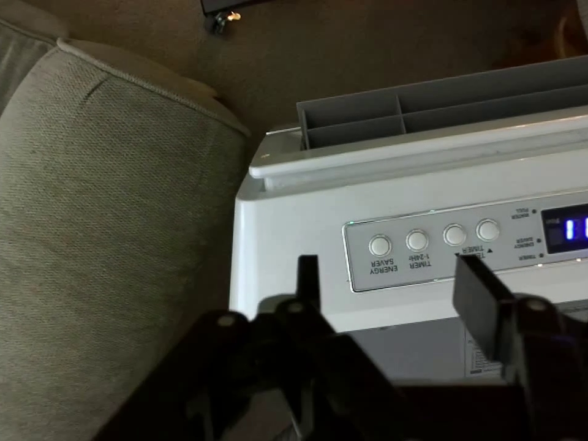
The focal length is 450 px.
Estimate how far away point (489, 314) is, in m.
0.136
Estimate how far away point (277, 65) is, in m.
1.081
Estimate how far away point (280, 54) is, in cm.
107.7
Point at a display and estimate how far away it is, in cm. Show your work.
Position in the image: (573, 222)
Edges: (571, 206), (577, 250)
Size in the image = √((577 − 571)² + (250 − 206)²) = 44 px
True size ≈ 3.0 cm
Depth = focal length × true size ÷ size in the image = 450 × 3.0 ÷ 44 = 30.7 cm
